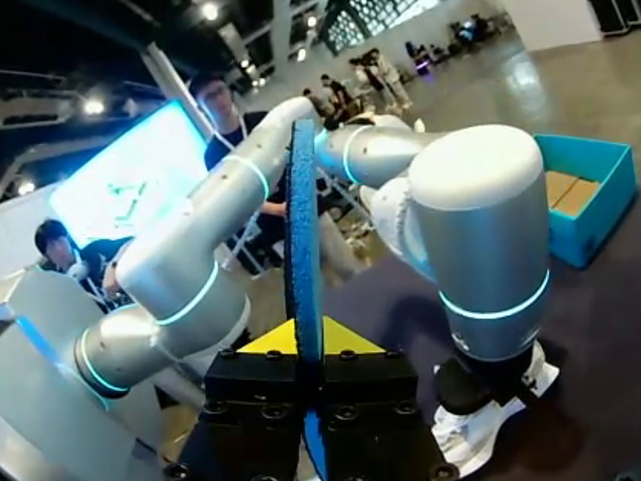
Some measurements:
Find the distance between pixel (391, 78) and the camera. Report lengths in metres. Answer: 5.76
What distance is pixel (39, 206) from the camera at in metres? Answer: 2.15
distance from camera to pixel (198, 276) in metres? Answer: 0.39
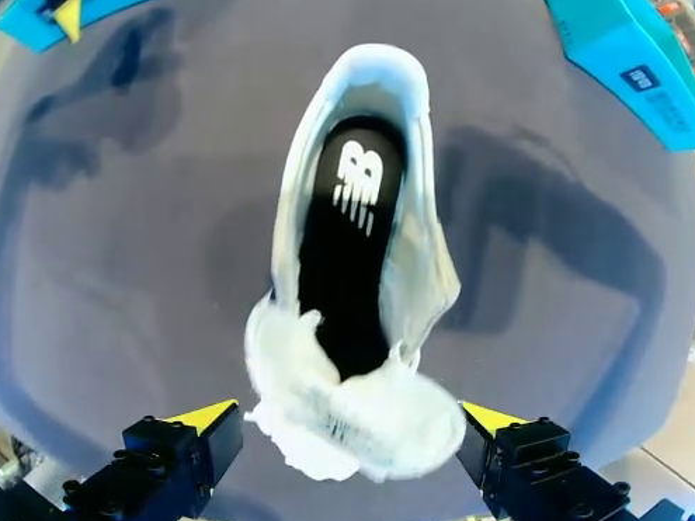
Find the distance between pixel (573, 405) and the camera. Report lengths in metres. Answer: 0.27
What distance is pixel (207, 353) from the camera at in metres? Answer: 0.22
distance from camera to the shoe @ (364, 110) in metres? Answer: 0.17
